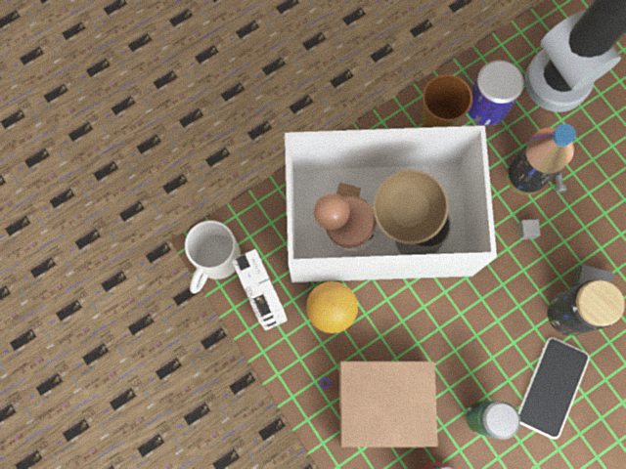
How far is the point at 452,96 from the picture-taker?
126.8cm

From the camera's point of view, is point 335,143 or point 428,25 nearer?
point 335,143

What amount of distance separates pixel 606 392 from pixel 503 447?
0.627 feet

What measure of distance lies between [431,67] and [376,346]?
1.34 m

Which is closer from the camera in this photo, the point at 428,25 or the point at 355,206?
the point at 355,206

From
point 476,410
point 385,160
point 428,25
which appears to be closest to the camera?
point 476,410

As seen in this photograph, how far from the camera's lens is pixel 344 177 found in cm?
128.3

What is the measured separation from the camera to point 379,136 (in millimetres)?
1135

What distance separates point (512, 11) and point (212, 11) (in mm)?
949

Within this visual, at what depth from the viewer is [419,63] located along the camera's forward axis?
2.34 meters

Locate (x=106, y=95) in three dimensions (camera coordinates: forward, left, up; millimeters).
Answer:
(2319, 640, 431)

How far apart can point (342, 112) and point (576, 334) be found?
1271 mm

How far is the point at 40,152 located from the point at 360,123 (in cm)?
133.3

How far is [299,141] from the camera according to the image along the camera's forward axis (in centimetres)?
114.4

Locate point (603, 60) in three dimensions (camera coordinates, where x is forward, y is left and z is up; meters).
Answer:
(1.154, -0.448, 0.269)

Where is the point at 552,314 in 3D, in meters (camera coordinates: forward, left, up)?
(1.203, -0.384, -0.128)

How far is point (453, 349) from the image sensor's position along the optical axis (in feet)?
4.01

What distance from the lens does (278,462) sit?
208.0cm

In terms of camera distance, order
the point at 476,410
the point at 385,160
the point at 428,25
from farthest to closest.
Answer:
the point at 428,25, the point at 385,160, the point at 476,410

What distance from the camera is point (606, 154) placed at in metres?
1.29

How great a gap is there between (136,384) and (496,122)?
132.2cm

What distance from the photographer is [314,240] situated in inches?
49.56
